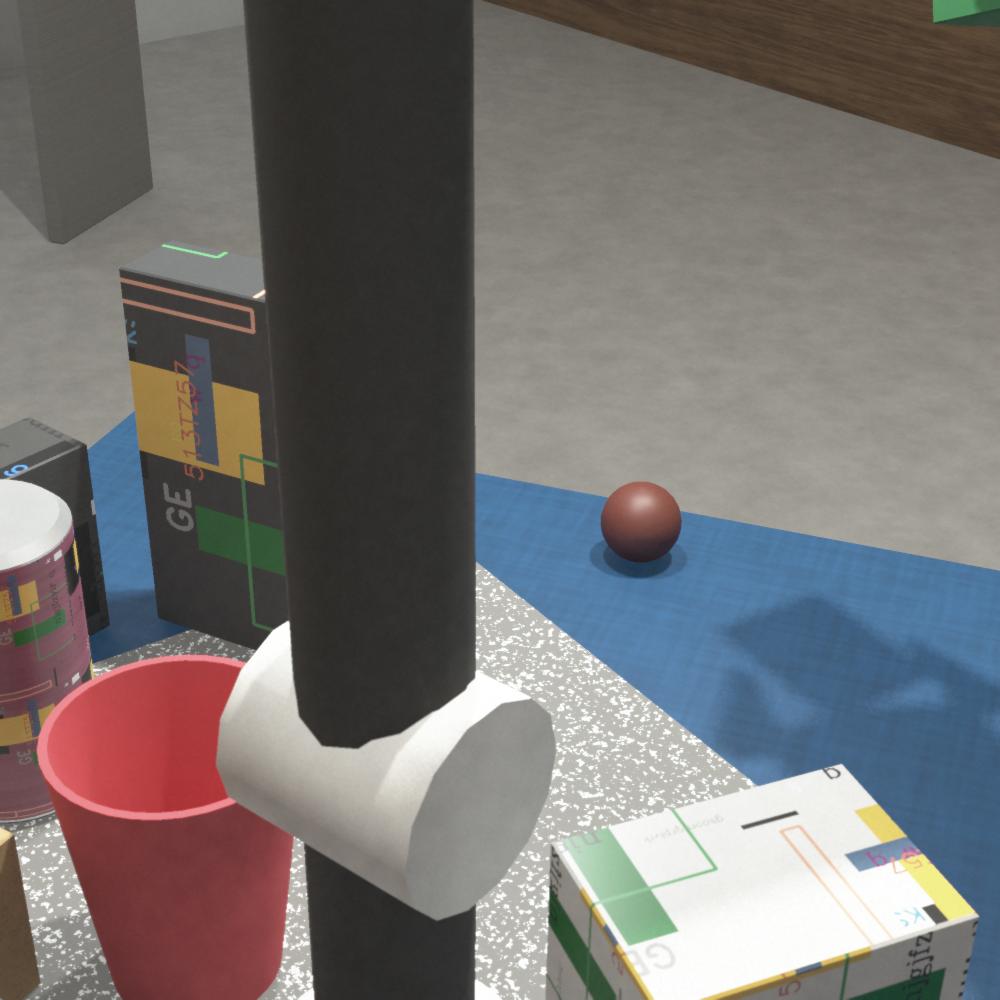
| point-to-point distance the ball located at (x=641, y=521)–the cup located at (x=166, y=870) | 34.7 cm |
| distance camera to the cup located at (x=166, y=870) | 52.1 cm |
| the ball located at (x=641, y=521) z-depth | 80.3 cm |
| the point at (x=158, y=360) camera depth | 70.3 cm |
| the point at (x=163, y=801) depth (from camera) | 59.6 cm |
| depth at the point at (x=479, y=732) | 42.4 cm |
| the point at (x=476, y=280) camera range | 286.5 cm |
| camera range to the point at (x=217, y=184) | 326.6 cm |
